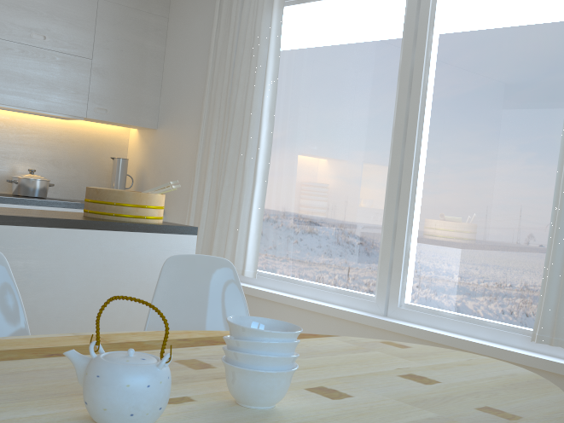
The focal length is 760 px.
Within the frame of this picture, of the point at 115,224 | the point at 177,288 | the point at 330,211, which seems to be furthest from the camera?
the point at 330,211

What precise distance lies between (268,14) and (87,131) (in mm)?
1823

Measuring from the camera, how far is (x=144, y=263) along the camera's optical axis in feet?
11.2

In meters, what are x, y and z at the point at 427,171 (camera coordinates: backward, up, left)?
(-4.03, 0.21, -0.77)

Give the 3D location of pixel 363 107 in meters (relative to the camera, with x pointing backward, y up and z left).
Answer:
(-4.38, 0.60, -0.47)

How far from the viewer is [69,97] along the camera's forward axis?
207 inches

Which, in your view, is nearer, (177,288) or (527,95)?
(177,288)

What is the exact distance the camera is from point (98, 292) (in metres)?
3.27

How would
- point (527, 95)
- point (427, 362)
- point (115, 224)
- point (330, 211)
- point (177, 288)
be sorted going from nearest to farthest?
point (427, 362), point (177, 288), point (115, 224), point (527, 95), point (330, 211)

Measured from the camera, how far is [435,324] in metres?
3.89

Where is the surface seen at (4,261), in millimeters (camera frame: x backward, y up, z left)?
(-2254, -149, 828)

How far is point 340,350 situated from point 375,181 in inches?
89.7

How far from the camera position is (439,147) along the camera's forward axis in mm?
3978

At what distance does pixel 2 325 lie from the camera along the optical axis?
2216mm

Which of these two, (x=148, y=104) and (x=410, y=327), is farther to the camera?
(x=148, y=104)

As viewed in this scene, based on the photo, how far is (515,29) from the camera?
370cm

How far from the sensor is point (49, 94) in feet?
16.9

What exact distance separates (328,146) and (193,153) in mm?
1242

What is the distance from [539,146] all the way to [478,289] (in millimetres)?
761

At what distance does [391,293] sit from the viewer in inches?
162

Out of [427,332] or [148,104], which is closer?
[427,332]

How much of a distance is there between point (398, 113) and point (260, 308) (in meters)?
1.52

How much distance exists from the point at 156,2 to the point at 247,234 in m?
2.04
